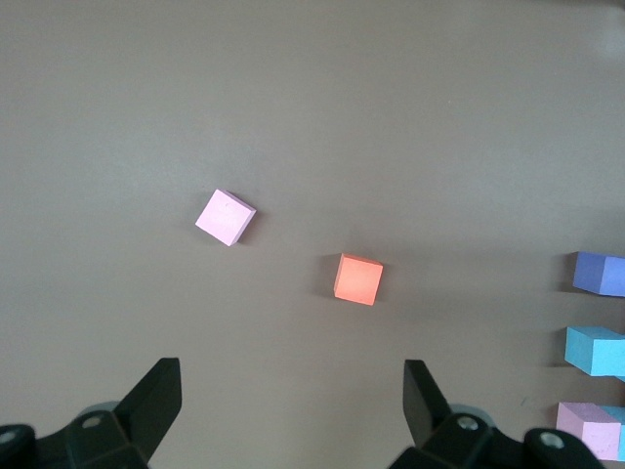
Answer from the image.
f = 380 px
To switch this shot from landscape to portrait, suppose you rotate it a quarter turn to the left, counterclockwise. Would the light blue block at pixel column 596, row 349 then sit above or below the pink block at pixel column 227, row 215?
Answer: Above.
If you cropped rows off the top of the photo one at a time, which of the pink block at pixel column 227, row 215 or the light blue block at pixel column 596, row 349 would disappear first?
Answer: The pink block.
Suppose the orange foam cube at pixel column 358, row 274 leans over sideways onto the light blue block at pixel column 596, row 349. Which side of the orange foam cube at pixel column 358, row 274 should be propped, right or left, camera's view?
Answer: Right.
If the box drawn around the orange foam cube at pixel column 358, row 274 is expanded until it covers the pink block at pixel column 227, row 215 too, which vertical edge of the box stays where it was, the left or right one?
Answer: Right.
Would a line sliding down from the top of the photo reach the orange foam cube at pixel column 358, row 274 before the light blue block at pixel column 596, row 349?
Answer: Yes.
